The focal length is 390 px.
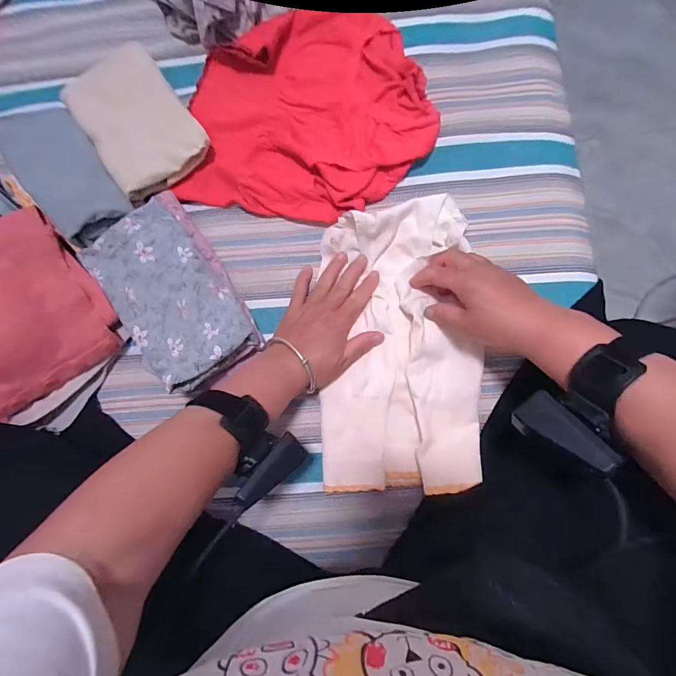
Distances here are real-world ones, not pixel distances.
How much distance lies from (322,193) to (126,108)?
252 mm

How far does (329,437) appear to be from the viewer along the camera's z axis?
0.41m

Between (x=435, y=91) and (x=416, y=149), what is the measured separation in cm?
10.0

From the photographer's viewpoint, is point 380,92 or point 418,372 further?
point 380,92

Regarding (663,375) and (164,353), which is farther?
(164,353)

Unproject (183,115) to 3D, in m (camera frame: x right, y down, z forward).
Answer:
(-0.183, -0.263, 0.465)

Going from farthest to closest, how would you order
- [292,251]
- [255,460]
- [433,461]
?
[292,251], [433,461], [255,460]

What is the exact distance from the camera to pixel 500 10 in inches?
19.81

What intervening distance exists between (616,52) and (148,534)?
1438 millimetres

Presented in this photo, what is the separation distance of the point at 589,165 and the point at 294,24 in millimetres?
799

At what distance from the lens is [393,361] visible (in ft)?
1.37

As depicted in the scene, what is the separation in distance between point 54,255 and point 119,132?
0.518 feet

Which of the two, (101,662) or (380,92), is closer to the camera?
(101,662)

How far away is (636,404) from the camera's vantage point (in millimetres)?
252

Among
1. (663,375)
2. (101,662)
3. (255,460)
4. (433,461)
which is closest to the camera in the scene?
(101,662)

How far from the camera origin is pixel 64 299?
416 millimetres

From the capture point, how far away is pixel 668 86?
101.0cm

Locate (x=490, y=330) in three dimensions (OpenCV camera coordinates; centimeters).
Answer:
(13.6, -0.7, 35.1)

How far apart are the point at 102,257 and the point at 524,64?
1.766 ft

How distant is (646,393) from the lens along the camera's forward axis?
0.25 metres

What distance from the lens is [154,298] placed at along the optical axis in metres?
0.42

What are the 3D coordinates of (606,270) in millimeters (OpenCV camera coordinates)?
(623, -156, 913)

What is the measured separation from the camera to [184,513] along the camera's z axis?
0.881ft
